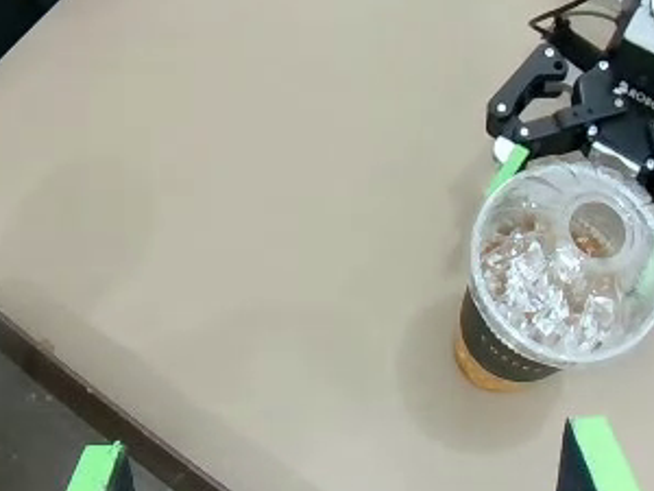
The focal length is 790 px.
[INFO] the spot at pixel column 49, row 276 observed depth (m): 0.488
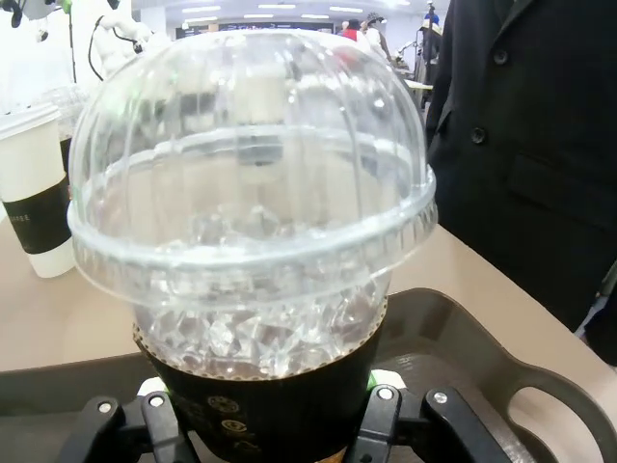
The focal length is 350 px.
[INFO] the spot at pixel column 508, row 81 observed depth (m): 0.318
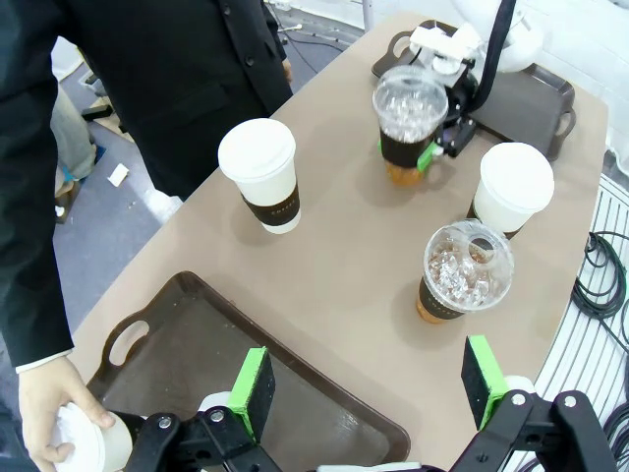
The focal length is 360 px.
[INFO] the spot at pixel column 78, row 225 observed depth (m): 1.717
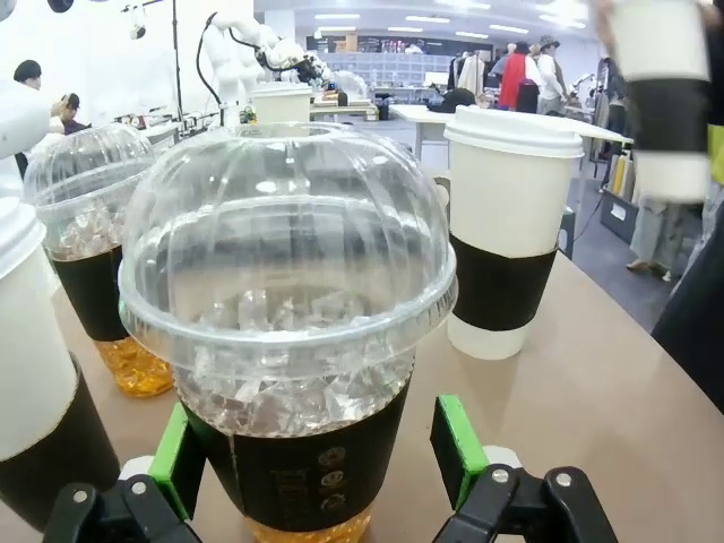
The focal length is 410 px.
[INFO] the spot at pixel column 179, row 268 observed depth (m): 0.077
